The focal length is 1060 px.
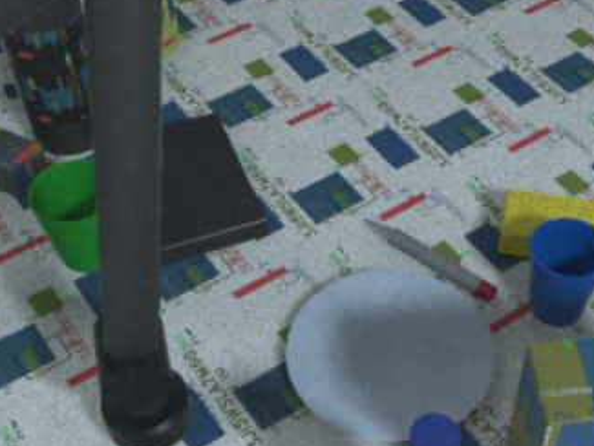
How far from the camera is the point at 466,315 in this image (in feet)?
2.97

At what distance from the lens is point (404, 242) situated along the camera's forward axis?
0.96 m

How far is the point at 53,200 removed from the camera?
3.168 ft

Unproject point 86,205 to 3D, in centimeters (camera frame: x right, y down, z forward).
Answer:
(-19.1, -1.5, 98.7)

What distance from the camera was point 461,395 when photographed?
85.2 centimetres

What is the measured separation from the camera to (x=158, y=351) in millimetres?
780

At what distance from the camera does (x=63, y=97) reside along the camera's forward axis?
1020 mm

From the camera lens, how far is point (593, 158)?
1044 millimetres

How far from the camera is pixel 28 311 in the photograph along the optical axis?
94.5 centimetres

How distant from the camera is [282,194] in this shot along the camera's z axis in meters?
1.03
